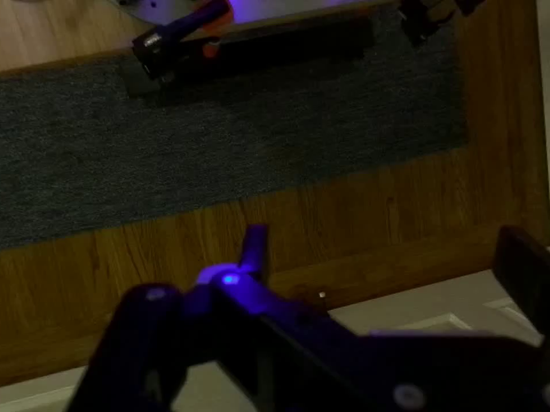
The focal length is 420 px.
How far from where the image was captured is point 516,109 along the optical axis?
1334 millimetres

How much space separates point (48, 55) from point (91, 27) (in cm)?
5.0

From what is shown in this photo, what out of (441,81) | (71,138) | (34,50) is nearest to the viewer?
(34,50)

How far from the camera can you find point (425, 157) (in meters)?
1.32

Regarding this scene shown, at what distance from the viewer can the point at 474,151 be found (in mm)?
1342

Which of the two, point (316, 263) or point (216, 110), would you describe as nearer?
point (216, 110)

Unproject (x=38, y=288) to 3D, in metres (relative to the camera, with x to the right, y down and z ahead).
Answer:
(-0.654, 0.230, 1.220)

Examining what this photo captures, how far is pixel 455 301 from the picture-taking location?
1227 millimetres

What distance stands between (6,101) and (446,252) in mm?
1359

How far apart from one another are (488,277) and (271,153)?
0.82 m

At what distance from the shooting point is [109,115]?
45.86 inches

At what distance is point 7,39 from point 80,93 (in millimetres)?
772

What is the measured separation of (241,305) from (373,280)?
51.92 inches

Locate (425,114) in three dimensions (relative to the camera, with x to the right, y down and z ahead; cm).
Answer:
(47.5, -28.8, 129.0)

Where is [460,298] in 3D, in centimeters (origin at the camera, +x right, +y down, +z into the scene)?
(56.6, 28.5, 124.5)

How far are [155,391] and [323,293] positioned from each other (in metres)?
1.27

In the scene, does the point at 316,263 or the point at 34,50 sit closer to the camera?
the point at 34,50

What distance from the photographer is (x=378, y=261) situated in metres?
1.36

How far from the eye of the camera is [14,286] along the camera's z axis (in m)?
1.21

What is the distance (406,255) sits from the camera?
1368 millimetres

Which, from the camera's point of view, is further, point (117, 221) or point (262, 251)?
point (117, 221)

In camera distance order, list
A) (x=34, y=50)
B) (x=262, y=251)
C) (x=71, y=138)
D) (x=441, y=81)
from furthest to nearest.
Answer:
(x=441, y=81) → (x=71, y=138) → (x=34, y=50) → (x=262, y=251)

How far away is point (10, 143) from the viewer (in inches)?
45.12
